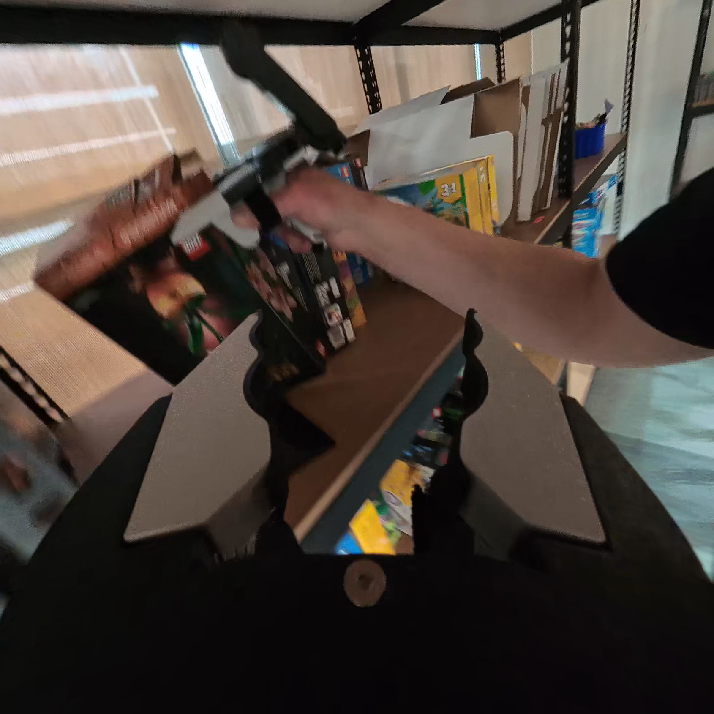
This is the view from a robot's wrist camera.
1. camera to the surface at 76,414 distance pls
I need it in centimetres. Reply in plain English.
66.3 cm.
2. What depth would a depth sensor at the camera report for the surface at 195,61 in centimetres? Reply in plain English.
Maybe 75.8 cm.
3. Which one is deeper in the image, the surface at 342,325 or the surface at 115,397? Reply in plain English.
The surface at 115,397 is further.
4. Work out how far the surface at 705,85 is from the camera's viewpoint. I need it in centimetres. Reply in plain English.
I'd say 175.2 cm.
